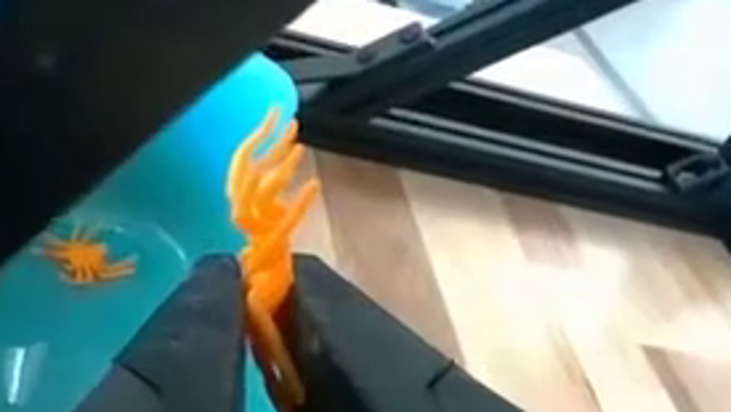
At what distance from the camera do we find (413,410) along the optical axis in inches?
2.76

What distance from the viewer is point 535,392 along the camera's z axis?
34.1 centimetres

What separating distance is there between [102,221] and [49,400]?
0.256 feet

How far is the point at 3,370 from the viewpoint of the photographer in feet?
0.787

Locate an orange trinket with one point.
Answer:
(264, 198)

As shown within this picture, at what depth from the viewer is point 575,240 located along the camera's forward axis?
0.439m

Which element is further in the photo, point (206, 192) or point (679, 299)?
point (679, 299)

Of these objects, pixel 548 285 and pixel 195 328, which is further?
pixel 548 285

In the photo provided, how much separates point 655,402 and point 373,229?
0.125 meters

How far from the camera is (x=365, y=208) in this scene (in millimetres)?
389

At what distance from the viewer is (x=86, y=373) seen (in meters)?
0.254

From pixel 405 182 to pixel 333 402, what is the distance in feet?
1.126

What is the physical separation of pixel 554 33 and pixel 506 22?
2.1 cm

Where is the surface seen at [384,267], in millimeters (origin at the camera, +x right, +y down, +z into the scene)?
(6, 24, 362)

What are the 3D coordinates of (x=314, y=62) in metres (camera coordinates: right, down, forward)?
(-0.025, -0.068, 0.408)

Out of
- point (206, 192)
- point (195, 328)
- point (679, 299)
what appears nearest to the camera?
point (195, 328)

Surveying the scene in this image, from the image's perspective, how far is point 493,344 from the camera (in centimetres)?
35.3

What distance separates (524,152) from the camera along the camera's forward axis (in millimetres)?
449
